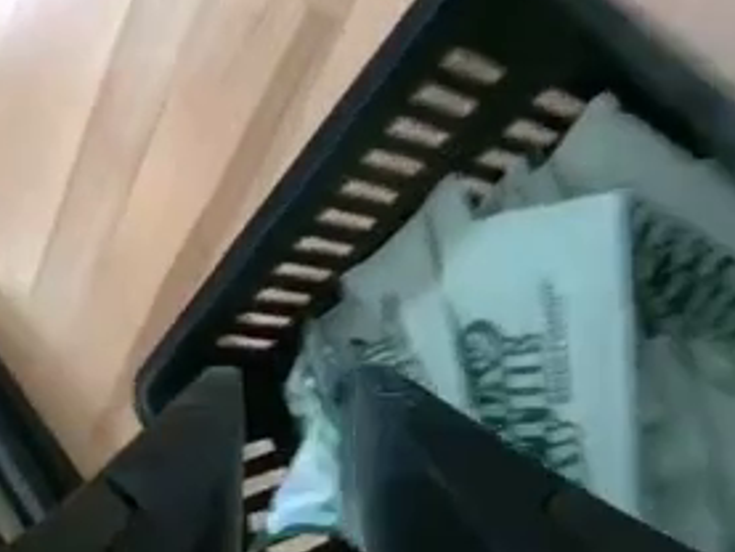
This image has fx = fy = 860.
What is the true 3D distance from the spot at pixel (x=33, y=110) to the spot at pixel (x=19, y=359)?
3.5 inches.

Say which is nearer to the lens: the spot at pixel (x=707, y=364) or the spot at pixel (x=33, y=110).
The spot at pixel (x=707, y=364).

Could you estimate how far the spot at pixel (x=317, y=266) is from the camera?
6.2 inches.

